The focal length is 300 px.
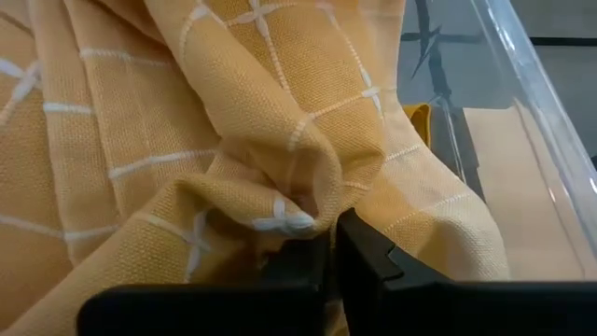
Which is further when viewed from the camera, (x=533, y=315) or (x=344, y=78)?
(x=344, y=78)

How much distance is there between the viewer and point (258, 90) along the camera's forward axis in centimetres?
9.1

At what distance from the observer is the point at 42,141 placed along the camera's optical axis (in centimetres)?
10.4

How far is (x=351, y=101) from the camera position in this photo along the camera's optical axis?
4.19 inches

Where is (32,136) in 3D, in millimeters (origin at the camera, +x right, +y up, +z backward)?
(-94, 11, -104)

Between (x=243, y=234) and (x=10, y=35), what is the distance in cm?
11.6

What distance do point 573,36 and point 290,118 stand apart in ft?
7.365

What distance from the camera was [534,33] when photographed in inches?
65.26

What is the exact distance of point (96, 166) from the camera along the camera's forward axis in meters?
0.105

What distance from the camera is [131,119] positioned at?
112mm

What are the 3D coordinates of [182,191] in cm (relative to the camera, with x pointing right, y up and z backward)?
(-3.5, -0.7, -8.6)

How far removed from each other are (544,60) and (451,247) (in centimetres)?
196.4

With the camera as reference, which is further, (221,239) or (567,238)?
(567,238)

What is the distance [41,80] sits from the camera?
0.357 feet

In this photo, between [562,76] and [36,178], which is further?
[562,76]

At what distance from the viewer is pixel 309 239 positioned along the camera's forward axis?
0.261ft

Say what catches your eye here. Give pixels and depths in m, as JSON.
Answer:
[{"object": "light orange-tan towel", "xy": [233, 140], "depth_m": 0.095}]
